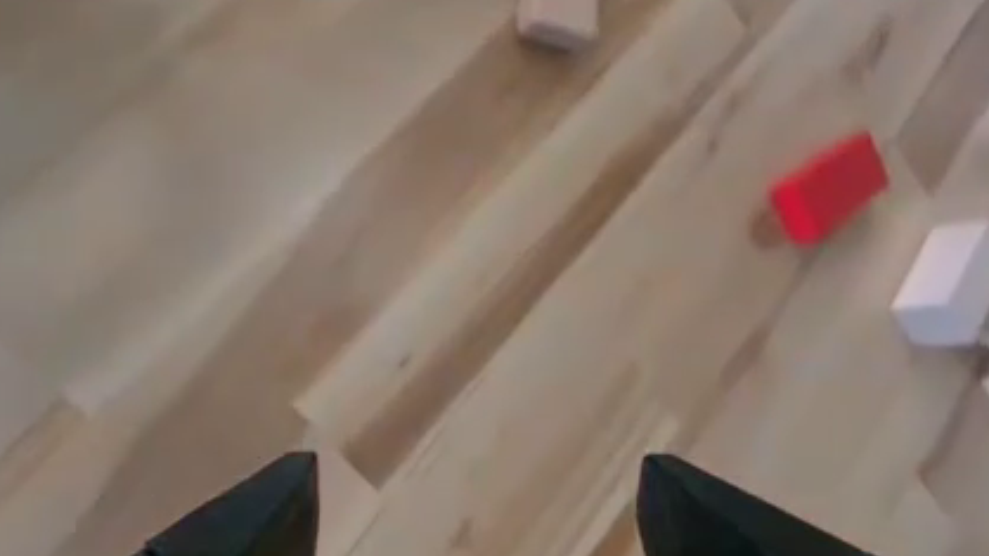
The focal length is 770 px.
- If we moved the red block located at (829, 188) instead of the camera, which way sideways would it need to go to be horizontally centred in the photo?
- left
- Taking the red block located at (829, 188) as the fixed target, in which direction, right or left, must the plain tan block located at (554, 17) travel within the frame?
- right
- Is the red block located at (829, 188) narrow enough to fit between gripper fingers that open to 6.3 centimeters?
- yes
